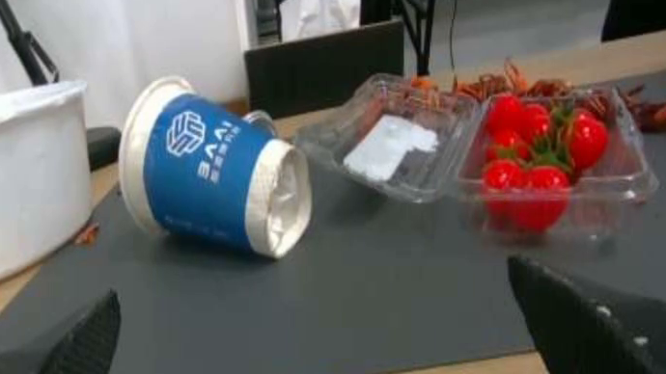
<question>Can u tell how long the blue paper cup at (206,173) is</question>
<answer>Roughly 0.130 meters</answer>
